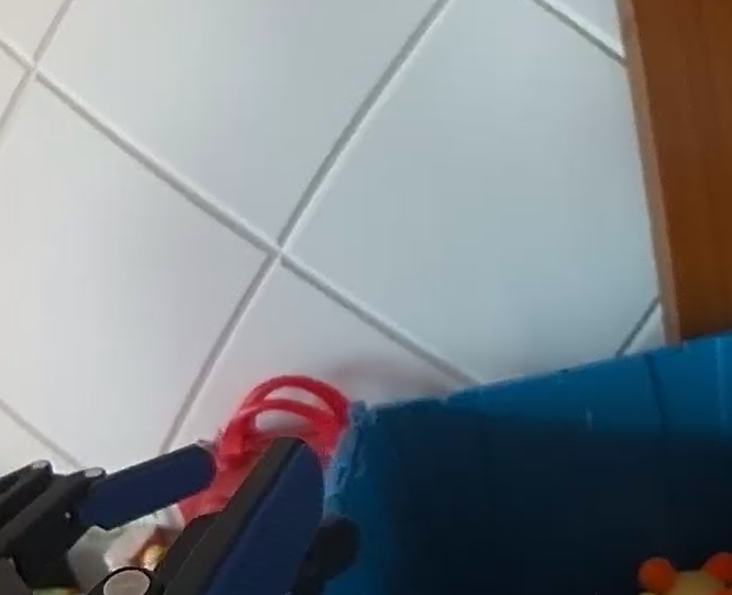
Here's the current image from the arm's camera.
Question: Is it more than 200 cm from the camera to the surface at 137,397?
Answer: no

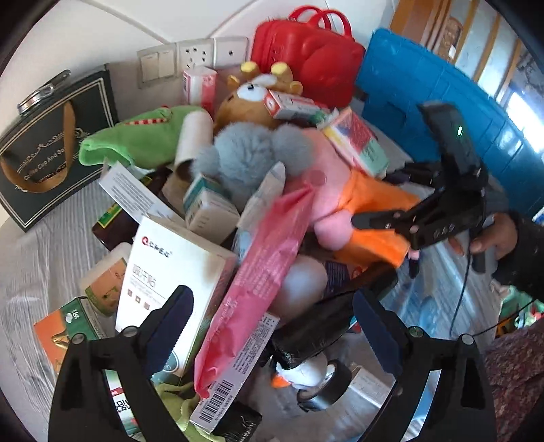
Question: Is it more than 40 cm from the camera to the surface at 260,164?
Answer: no

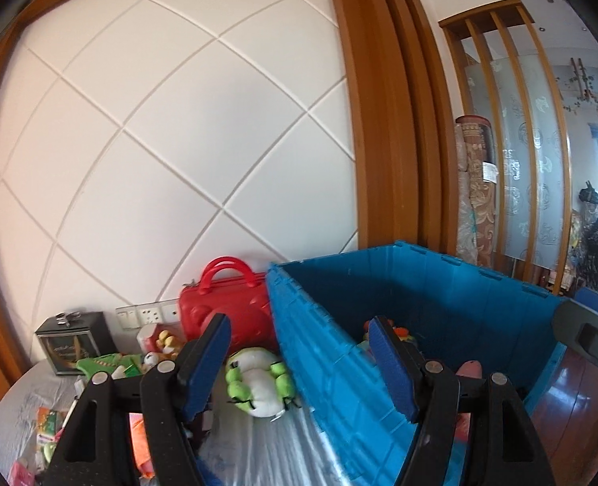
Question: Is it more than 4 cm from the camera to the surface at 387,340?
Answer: yes

